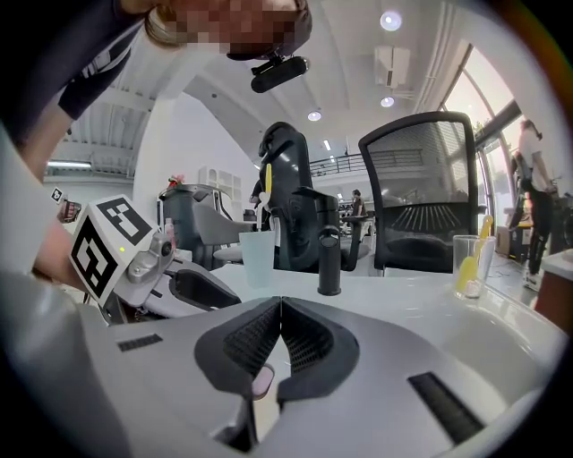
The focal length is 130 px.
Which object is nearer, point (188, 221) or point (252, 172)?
point (188, 221)

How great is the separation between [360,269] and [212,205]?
1283mm

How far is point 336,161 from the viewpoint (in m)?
5.195

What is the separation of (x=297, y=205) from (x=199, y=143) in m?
2.853

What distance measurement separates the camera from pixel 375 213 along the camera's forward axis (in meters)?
0.562

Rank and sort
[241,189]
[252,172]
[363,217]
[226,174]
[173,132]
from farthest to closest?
[252,172] → [241,189] → [226,174] → [173,132] → [363,217]

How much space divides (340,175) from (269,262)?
19.272 ft

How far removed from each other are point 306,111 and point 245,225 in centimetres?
606.0

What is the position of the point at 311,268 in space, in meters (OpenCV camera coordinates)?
(0.117, 0.166, 0.576)

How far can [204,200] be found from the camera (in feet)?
3.579

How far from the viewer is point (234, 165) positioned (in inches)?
119.26

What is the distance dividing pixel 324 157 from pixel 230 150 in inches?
164.72

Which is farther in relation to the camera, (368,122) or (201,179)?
(368,122)

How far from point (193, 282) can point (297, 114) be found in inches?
255.30

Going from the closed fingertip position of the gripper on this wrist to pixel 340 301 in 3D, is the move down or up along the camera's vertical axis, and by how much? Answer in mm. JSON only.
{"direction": "down", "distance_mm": 65}

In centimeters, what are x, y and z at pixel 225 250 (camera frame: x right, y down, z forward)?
(-42.6, 13.5, 91.8)

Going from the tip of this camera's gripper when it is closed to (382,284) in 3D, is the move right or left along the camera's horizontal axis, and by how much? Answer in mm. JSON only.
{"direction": "right", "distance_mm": 204}

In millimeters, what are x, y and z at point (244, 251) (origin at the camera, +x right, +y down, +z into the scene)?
(-83, 43, 274)

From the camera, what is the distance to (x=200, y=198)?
1.058m

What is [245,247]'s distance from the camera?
271mm

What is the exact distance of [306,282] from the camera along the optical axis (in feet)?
0.954

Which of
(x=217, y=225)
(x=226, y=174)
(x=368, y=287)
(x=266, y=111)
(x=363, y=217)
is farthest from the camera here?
(x=266, y=111)

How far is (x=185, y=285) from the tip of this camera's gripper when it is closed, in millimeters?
120

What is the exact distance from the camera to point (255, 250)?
26.5 centimetres

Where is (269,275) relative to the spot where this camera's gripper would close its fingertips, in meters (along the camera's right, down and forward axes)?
(-0.027, 0.042, 0.176)

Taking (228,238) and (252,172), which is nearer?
(228,238)

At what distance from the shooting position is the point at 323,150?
525.6 cm
